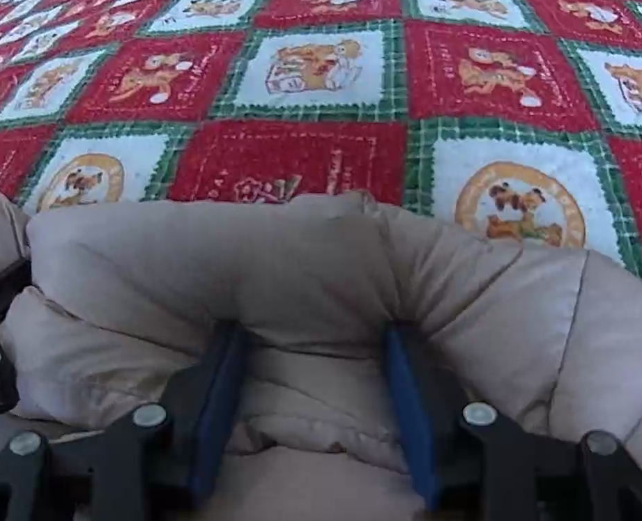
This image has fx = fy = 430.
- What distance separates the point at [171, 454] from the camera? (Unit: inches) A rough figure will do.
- About 3 inches.
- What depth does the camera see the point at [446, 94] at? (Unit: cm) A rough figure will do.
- 18 centimeters, roughly.
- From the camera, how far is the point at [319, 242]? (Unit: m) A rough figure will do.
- Depth: 0.11 meters.
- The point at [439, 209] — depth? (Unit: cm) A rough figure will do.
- About 15 centimeters from the camera.
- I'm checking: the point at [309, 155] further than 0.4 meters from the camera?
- Nope.
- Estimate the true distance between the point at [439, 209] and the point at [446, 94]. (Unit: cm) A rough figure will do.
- 7 centimeters or so.
